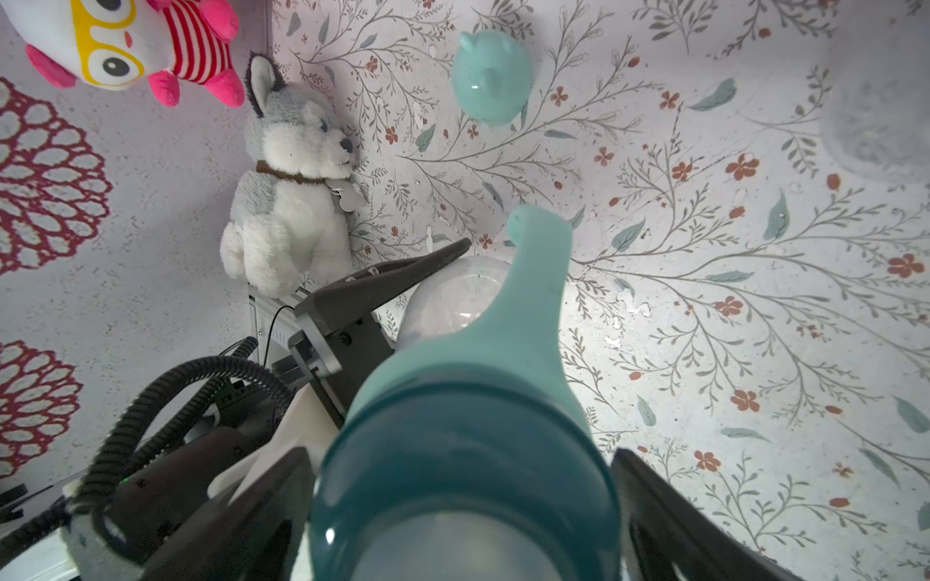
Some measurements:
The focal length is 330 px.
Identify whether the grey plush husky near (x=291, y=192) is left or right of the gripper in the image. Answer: Left, judging by the image.
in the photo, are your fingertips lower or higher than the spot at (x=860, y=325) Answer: In the photo, the fingertips appear lower than the spot at (x=860, y=325).
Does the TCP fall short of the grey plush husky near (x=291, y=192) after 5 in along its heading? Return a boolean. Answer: True
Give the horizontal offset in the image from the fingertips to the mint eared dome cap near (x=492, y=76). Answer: 23 mm to the right.
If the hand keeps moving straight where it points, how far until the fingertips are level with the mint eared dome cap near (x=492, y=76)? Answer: The mint eared dome cap near (x=492, y=76): 241 mm.
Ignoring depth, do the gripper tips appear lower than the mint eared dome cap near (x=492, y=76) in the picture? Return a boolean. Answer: True.
